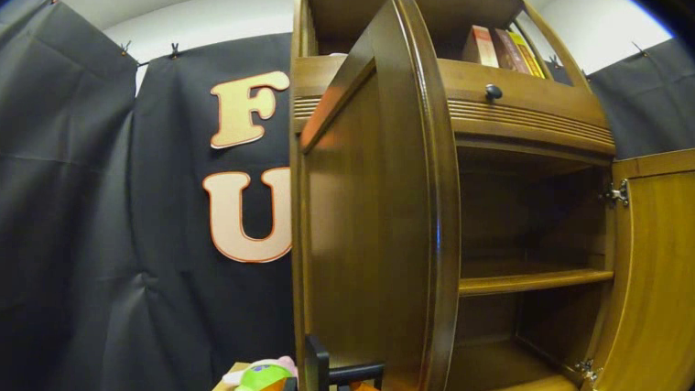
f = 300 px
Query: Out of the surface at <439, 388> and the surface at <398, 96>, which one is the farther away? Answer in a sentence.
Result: The surface at <398, 96>, it's more distant.
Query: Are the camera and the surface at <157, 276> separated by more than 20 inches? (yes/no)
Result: yes
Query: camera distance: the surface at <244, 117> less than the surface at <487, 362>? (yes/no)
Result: no
